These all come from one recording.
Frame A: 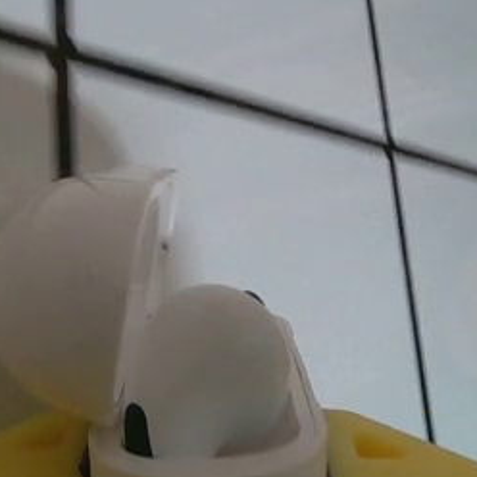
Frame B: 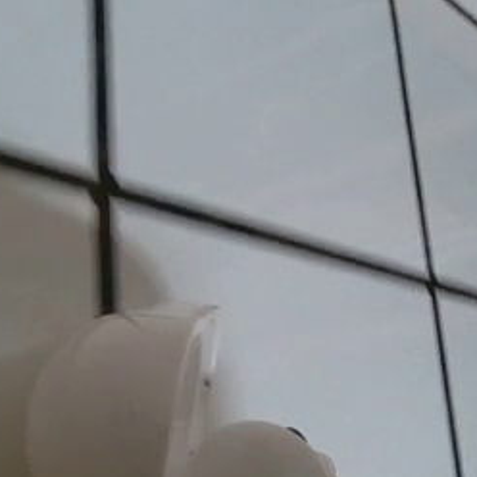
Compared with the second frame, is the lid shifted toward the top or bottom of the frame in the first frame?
top
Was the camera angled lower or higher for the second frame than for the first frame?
higher
